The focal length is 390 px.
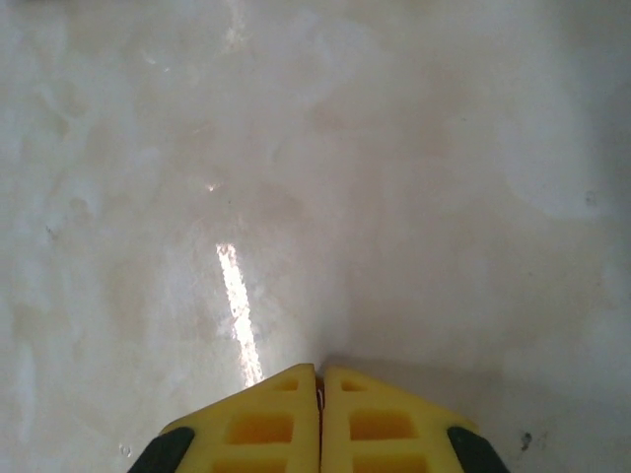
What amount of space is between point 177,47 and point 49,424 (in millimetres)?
117

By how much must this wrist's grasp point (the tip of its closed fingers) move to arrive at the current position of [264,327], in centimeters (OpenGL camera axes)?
(-1.4, 1.3, -0.7)

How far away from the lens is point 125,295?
11.0 cm

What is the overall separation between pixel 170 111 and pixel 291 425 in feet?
0.284

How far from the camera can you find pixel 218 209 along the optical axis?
10.3 centimetres

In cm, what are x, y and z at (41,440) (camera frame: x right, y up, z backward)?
(-8.3, -6.1, -11.7)

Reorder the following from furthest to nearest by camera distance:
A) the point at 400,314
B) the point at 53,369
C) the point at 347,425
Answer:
the point at 53,369
the point at 400,314
the point at 347,425

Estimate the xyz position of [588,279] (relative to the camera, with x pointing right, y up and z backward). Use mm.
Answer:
(58, -8, -82)

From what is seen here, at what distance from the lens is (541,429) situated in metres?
0.084

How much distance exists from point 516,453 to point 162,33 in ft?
0.456

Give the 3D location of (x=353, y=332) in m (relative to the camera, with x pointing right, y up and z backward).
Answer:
(0.009, -0.022, -0.094)

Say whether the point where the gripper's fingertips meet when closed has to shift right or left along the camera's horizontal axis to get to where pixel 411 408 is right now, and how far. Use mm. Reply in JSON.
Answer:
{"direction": "right", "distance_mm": 17}

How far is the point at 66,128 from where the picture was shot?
0.115m

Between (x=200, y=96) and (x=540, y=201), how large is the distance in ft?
0.290

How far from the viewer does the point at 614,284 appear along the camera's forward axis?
0.266ft

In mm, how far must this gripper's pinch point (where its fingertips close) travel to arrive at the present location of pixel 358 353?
13

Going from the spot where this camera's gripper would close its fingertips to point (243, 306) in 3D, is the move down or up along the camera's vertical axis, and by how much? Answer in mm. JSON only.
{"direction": "up", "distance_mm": 18}

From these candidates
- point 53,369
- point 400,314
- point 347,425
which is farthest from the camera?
point 53,369

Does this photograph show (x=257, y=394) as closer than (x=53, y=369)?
Yes

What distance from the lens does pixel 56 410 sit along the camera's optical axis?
4.55 inches

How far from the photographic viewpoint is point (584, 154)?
0.271 ft

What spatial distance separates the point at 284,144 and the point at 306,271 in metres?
0.033

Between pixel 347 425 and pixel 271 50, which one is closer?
pixel 347 425

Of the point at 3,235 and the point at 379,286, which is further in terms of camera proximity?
the point at 3,235

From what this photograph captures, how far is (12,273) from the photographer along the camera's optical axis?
0.394 ft

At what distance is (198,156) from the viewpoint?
0.105m
